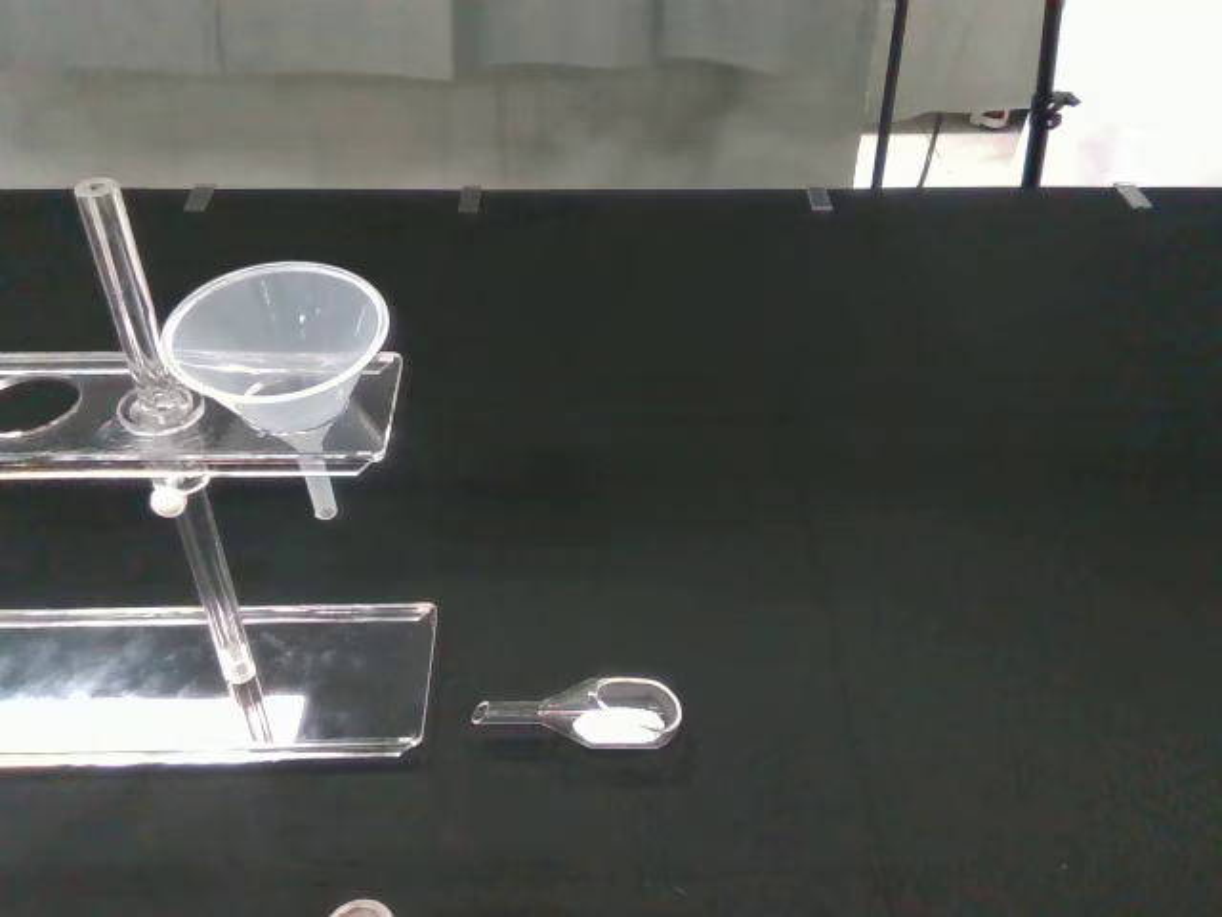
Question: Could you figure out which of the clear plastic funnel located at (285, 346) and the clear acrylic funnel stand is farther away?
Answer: The clear acrylic funnel stand is more distant.

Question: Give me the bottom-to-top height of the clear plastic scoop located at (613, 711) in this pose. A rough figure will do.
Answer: It stands 0.02 m high.

